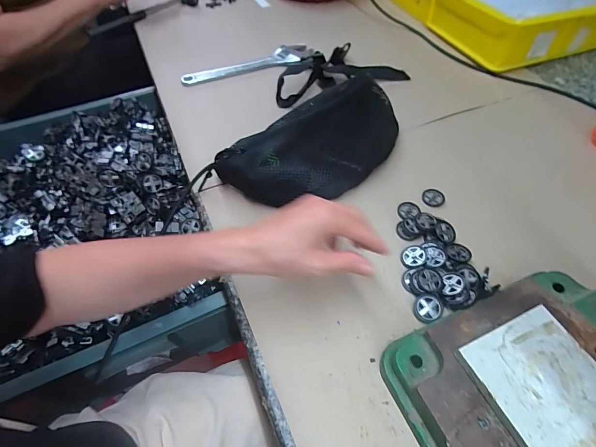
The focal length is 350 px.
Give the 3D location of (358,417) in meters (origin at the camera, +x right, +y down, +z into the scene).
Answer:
(0.051, 0.166, 0.298)

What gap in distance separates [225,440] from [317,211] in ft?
1.016

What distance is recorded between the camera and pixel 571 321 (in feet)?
1.009

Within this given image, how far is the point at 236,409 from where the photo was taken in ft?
1.395

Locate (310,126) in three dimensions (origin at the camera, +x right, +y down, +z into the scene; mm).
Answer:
(15, -117, 422)

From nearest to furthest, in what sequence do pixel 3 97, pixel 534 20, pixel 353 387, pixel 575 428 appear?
pixel 575 428
pixel 353 387
pixel 534 20
pixel 3 97

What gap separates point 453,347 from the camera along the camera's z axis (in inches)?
11.52

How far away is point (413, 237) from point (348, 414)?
0.204 metres

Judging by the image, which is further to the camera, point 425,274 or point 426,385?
point 425,274

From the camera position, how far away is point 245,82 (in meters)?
0.631

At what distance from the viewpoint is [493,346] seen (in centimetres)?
28.3

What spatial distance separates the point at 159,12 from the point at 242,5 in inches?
7.21

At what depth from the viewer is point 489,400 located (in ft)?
0.860

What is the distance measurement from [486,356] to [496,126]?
0.409 meters

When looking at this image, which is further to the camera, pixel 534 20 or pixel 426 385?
pixel 534 20

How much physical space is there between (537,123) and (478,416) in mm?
490

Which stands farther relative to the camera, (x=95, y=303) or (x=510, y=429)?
(x=95, y=303)

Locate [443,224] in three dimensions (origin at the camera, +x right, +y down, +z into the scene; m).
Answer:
(0.169, 0.001, 0.404)

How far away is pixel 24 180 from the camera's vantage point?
21.17 inches

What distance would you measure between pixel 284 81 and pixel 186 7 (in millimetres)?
413

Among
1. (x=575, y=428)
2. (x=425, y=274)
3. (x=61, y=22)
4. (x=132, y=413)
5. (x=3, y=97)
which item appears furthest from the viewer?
(x=3, y=97)

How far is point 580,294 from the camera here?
1.095 feet

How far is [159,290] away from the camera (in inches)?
12.49
